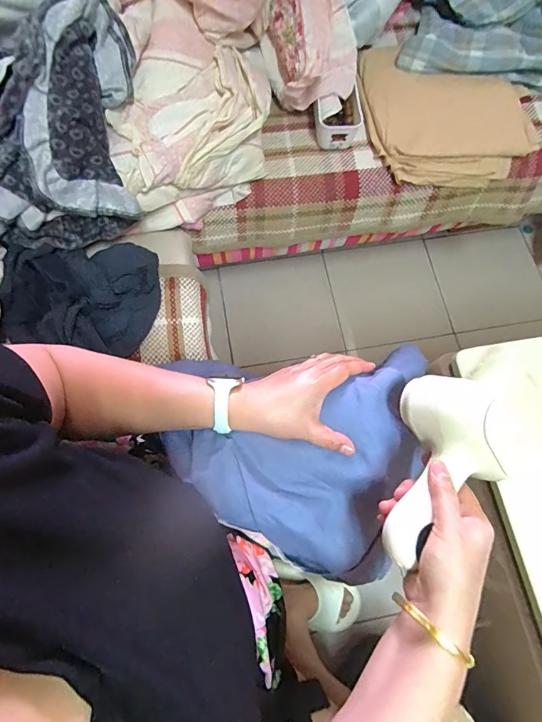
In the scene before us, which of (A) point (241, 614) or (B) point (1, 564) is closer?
(B) point (1, 564)

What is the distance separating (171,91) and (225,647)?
0.733 m

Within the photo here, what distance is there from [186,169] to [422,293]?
0.688m

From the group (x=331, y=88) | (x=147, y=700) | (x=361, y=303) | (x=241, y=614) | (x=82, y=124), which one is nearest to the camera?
(x=147, y=700)

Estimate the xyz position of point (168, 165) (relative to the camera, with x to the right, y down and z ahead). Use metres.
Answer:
(-0.161, -0.308, 0.606)

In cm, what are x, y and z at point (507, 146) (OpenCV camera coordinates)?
(45.0, -40.9, 74.8)

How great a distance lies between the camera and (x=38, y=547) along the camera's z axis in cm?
21.8

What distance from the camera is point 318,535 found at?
1.427 feet

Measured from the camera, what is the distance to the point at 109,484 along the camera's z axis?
0.938 ft

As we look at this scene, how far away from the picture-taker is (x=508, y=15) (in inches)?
31.74

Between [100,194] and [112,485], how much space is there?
466 millimetres

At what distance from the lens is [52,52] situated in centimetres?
49.0

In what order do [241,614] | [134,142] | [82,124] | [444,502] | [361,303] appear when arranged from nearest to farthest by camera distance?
[444,502]
[241,614]
[82,124]
[134,142]
[361,303]

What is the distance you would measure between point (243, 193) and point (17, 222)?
1.250ft

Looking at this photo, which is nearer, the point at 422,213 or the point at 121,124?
the point at 121,124

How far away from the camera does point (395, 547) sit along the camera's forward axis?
0.357 m

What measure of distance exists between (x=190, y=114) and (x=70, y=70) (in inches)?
7.00

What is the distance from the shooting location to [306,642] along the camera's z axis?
68.3 centimetres

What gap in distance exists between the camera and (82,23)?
0.491 meters

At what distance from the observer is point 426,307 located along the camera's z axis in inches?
40.97

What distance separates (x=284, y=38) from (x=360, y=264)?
1.810ft

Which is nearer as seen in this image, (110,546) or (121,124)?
(110,546)

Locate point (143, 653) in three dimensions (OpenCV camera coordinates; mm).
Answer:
(-78, 177, 243)
